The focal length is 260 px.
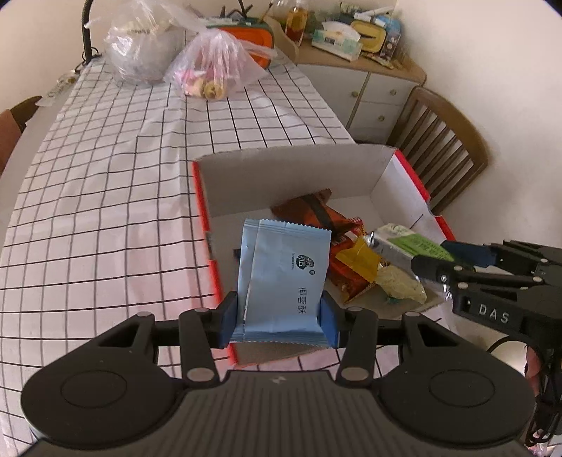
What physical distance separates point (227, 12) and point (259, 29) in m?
0.174

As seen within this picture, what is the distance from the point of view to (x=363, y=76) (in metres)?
0.771

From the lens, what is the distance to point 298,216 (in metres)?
0.322

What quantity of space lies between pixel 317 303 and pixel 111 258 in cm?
29.3

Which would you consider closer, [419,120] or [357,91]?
[357,91]

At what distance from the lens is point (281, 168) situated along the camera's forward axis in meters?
0.315

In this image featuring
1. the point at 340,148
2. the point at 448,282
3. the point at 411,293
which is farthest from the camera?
the point at 340,148

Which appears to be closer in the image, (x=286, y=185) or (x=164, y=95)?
(x=286, y=185)

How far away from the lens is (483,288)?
0.114 metres

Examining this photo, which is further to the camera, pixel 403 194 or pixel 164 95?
pixel 164 95

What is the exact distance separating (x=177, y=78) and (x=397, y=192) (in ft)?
1.678

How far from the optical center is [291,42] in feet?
2.098

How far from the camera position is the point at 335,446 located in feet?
0.123

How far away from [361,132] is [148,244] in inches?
38.32

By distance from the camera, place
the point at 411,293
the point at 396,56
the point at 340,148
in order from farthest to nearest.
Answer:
the point at 396,56, the point at 340,148, the point at 411,293

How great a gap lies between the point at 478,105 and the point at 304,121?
2.343 ft

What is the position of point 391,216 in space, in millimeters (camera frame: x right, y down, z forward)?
(173, -29, 378)

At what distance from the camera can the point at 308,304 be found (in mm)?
124

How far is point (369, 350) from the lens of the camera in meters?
0.069

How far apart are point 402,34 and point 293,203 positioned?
44.61 inches

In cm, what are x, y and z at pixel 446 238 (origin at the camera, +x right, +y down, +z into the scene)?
(20.6, 0.4, 27.7)

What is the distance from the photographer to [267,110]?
515 millimetres

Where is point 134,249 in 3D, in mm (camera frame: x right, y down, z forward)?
(-188, 19, 309)
